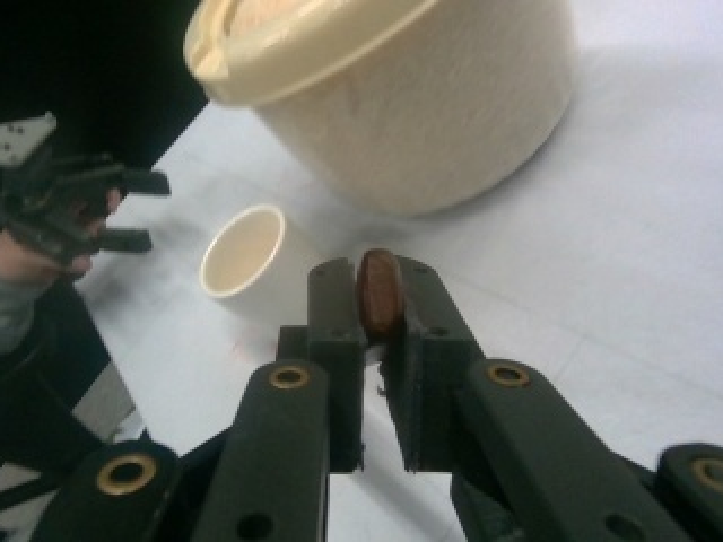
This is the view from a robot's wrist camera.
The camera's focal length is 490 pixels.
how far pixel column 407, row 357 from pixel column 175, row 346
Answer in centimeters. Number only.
33.7

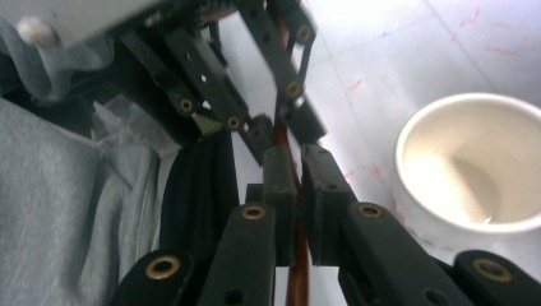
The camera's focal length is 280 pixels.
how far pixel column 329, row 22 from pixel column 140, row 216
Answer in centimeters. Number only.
29.6

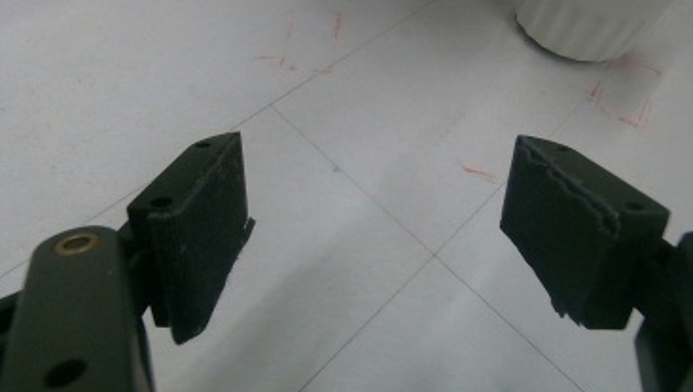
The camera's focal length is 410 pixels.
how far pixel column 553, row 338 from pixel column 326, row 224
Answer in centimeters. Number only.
8.6

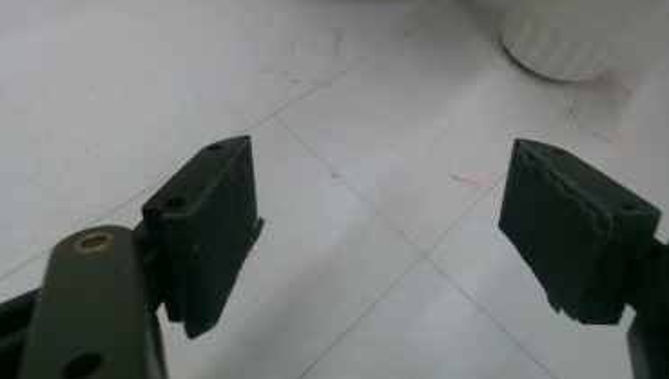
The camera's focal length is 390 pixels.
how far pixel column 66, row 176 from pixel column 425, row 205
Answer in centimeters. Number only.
14.5

